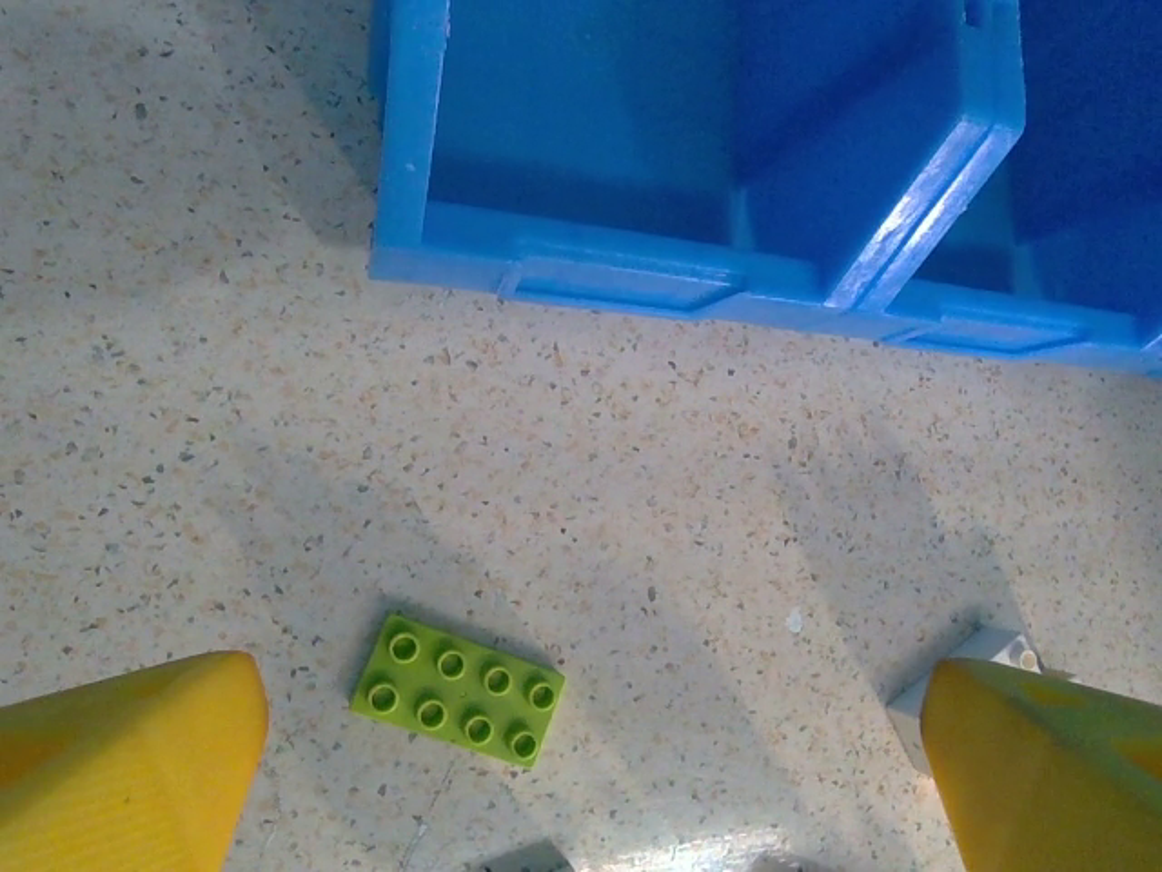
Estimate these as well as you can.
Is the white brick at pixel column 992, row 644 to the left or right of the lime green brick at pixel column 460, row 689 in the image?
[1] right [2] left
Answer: [1]
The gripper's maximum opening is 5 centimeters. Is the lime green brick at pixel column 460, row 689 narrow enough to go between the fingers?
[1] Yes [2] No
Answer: [1]
